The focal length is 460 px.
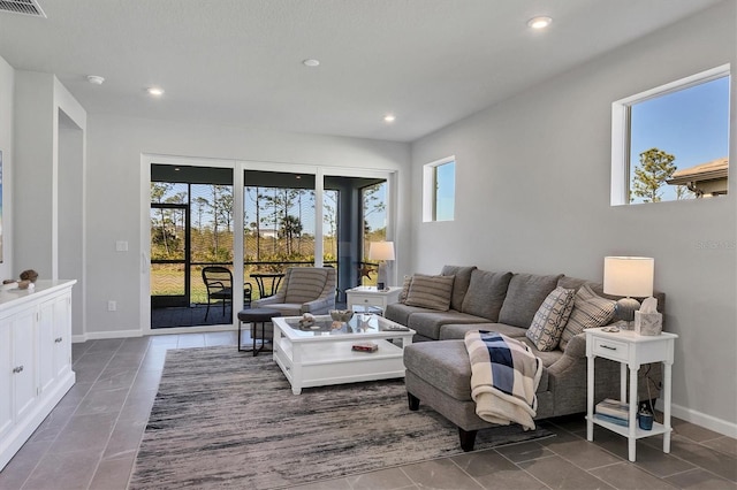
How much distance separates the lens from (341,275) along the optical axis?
269 inches

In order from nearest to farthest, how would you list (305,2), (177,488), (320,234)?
(177,488), (305,2), (320,234)

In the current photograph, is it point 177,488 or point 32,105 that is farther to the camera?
point 32,105

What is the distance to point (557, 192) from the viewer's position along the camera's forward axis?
417 centimetres

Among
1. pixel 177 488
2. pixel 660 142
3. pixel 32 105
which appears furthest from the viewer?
pixel 32 105

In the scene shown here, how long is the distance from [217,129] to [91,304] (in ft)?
8.65

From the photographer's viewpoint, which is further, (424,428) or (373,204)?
(373,204)

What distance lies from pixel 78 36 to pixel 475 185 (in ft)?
13.3

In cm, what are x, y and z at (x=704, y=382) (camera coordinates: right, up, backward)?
(217, -89, -296)

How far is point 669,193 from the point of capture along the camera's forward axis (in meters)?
3.32

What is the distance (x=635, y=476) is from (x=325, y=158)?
5.21 m

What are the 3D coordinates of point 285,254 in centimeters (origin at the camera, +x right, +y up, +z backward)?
(-118, -14, -643)

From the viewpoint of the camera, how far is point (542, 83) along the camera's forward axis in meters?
4.32

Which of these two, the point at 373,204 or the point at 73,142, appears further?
the point at 373,204

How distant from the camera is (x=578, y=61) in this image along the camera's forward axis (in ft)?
12.5

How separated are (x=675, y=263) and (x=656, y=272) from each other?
0.49ft

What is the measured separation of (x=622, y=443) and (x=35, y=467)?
3.29 metres

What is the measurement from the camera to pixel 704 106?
3121mm

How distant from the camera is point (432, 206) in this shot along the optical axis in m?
6.64

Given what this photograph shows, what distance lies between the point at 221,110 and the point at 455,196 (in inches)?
118

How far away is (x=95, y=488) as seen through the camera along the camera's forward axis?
2193 mm

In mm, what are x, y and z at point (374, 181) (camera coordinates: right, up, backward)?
(97, 979, -7000)

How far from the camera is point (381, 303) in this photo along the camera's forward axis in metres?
5.63
